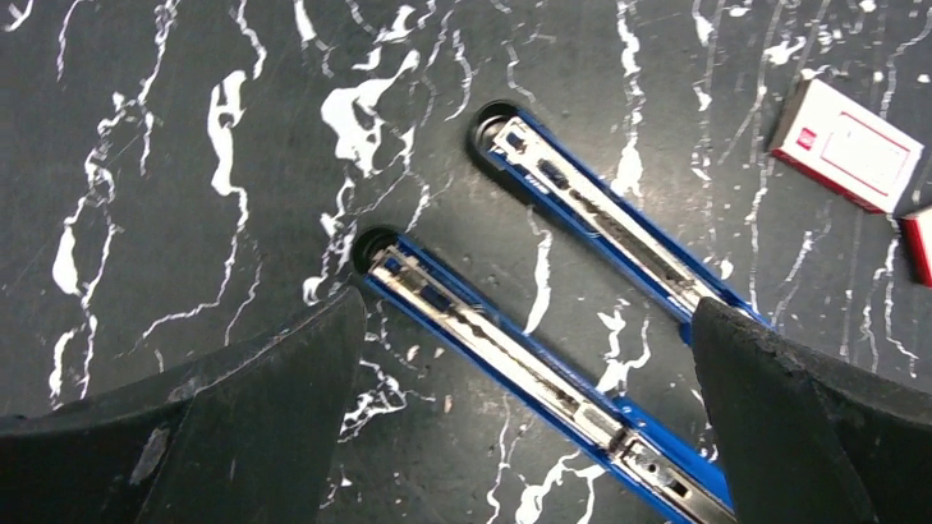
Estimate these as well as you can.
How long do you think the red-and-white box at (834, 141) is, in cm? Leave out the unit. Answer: 7.3
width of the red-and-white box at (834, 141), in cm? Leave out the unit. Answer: 4.2
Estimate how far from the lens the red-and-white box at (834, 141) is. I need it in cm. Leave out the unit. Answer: 26.6
